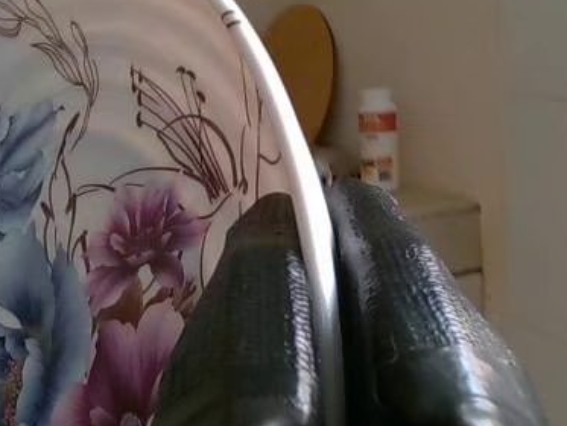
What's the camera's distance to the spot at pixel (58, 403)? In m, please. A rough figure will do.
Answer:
Roughly 0.14 metres
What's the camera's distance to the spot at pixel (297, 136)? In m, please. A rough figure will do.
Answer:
Roughly 0.08 metres
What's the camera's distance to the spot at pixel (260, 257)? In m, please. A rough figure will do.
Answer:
Roughly 0.07 metres
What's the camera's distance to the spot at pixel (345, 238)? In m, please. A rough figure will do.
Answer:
Roughly 0.07 metres
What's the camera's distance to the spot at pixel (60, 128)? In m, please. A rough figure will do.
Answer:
Roughly 0.15 metres
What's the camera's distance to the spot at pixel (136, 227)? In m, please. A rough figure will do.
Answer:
Roughly 0.14 metres
